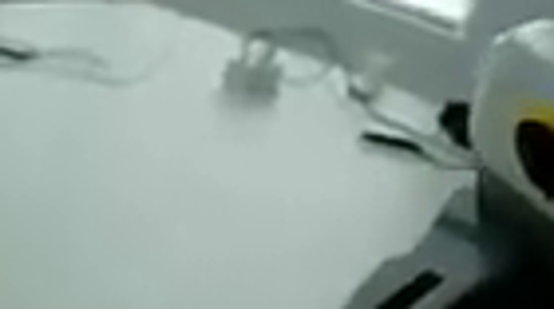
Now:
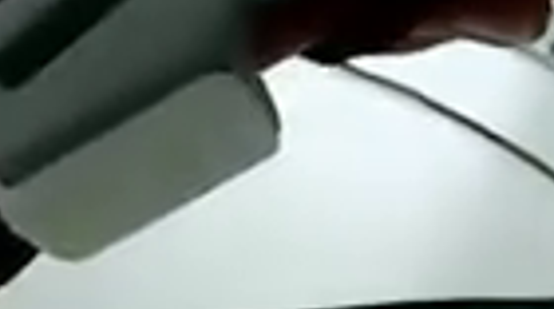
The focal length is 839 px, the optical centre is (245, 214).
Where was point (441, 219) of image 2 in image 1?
out of view
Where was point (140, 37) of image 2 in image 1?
moved
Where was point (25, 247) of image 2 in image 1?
moved
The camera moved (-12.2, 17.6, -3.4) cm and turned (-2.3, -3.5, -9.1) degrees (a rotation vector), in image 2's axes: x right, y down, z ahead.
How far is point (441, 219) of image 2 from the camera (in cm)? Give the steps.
Match in image 1: out of view, so can't triangulate
Estimated depth ~ 40.7 cm
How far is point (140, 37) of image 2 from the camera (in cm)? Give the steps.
Match in image 1: it moved, so can't triangulate
Estimated depth ~ 8.6 cm
